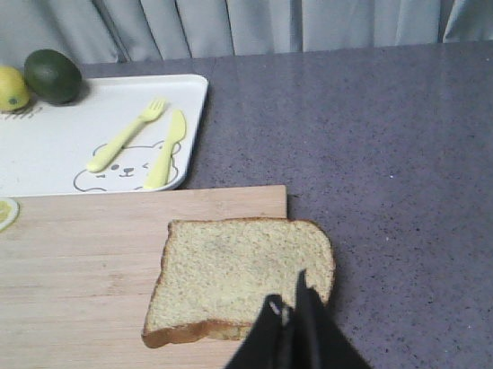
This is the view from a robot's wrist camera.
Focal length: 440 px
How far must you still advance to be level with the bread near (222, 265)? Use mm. Around 221 millimeters to go.
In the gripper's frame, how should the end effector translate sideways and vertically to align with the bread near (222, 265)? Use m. Move the gripper 0.055 meters to the left and 0.101 meters down.
